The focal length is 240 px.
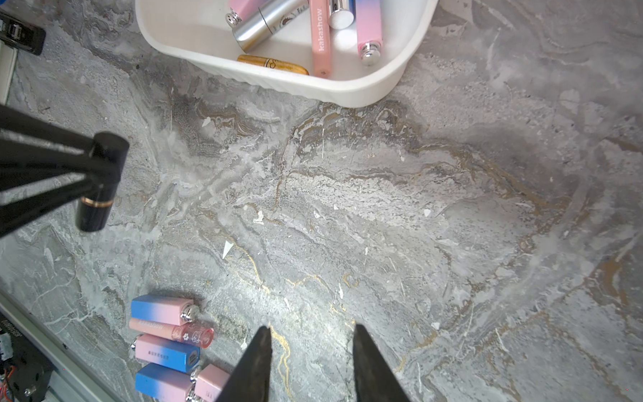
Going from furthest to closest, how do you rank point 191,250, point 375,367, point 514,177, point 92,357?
point 92,357 > point 191,250 > point 514,177 > point 375,367

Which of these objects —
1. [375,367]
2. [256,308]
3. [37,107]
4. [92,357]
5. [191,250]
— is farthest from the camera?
[37,107]

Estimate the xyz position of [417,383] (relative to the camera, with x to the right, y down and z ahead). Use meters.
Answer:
(0.080, 0.143, 0.204)

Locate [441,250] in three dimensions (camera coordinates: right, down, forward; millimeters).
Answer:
(99, 38, 202)

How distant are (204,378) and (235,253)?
0.391ft

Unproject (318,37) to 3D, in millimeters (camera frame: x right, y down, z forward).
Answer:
(-3, -134, 213)

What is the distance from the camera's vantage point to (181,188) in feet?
0.89

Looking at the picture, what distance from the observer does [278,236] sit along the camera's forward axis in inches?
9.42

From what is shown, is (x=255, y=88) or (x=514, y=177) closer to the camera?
(x=514, y=177)

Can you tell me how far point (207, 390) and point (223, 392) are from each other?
0.23m

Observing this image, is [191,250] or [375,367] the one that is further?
[191,250]

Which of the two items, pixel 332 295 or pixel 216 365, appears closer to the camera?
pixel 332 295

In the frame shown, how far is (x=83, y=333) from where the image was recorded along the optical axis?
30.8 cm

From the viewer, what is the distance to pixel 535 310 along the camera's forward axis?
185mm

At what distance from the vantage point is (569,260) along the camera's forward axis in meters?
0.18

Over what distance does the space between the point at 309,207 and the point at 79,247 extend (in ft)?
1.08

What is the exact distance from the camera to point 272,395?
23.7 cm

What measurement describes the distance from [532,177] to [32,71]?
25.00 inches

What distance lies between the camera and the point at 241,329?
248 mm

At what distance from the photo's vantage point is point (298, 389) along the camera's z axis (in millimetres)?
230

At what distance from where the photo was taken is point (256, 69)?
0.17 metres

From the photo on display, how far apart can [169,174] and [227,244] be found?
108 millimetres

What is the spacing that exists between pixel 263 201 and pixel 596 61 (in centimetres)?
28.0
